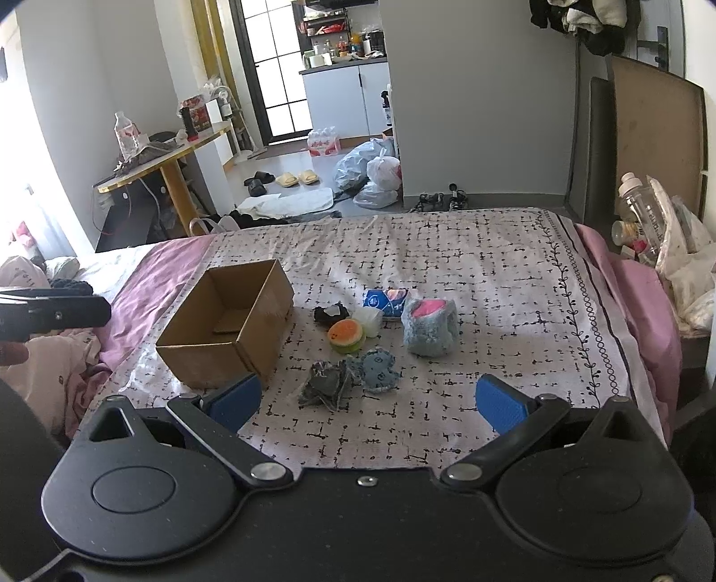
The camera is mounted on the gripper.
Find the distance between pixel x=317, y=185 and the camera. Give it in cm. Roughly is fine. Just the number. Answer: 218
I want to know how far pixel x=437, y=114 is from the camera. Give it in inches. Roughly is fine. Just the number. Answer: 56
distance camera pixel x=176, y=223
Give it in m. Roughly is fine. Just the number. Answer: 1.54
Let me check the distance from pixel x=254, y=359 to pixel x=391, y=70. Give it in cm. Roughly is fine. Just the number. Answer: 146
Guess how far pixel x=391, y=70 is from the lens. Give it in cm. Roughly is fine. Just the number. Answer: 130
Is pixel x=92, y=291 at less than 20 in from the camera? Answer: nope
